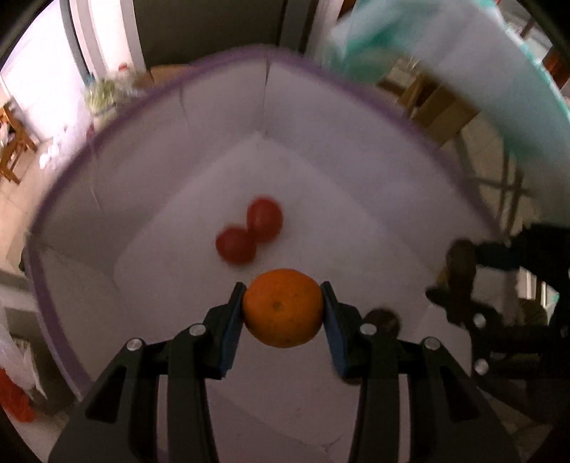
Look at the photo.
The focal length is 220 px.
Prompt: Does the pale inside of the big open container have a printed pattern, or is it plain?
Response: The pale inside of the container is plain, with no printed pattern.

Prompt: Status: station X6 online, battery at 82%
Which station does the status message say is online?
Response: The status message says station X6 is online.

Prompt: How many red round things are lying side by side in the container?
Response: There are two red round things side by side.

Prompt: What's the distance to the spot at pixel [426, 172] from the camera position? A rough figure will do.
Response: Its depth is about 15 cm.

Prompt: The white fabric bin at [342, 118] closer than 41 cm to the lens? (yes/no)
Response: Yes.

Prompt: How far back from the lens is the dark round fruit at [383, 317]? A rough figure will do.
Response: The dark round fruit at [383, 317] sits about 18 cm away.

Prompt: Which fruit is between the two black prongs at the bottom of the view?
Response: Orange

